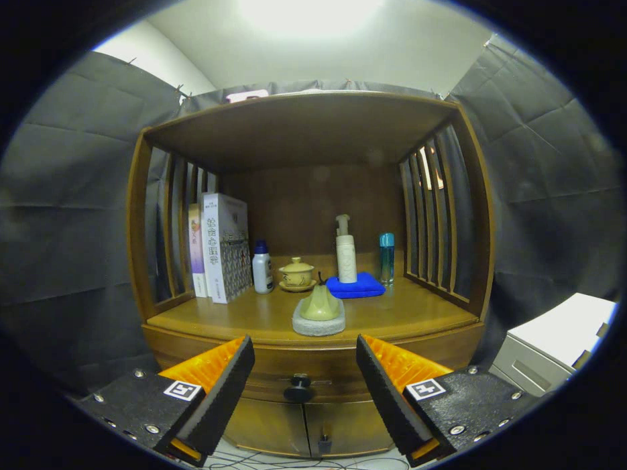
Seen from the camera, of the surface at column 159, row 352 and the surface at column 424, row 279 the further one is the surface at column 424, row 279.
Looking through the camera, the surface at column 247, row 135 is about 15 in away.
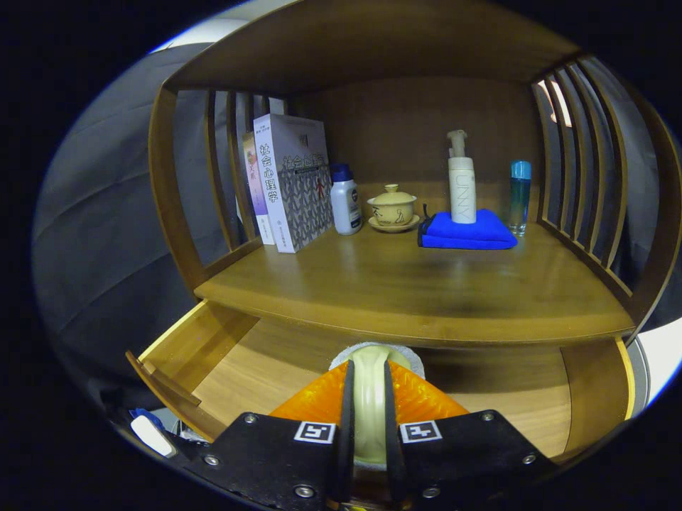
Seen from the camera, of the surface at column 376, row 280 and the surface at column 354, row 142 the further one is the surface at column 354, row 142.
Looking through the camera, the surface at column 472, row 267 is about 9 in away.
